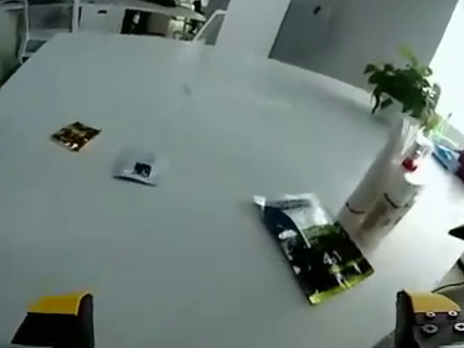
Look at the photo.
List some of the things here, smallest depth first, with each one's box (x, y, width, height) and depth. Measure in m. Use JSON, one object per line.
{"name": "small white packet", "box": [113, 149, 50, 37], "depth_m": 0.335}
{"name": "green potted plant", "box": [365, 47, 75, 84], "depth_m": 0.870}
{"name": "white office chair", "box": [192, 10, 34, 35], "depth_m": 1.869}

